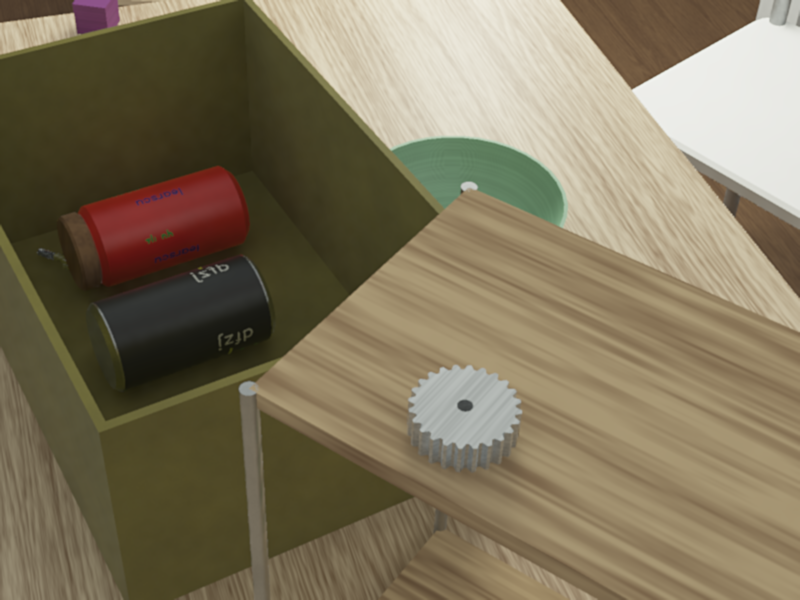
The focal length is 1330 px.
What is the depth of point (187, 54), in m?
1.041
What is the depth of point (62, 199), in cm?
106.6
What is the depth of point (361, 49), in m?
1.302
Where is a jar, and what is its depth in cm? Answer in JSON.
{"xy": [153, 228], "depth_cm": 100.0}
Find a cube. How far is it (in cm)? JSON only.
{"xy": [95, 15], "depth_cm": 128.8}
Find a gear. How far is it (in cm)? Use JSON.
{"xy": [464, 418], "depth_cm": 54.0}
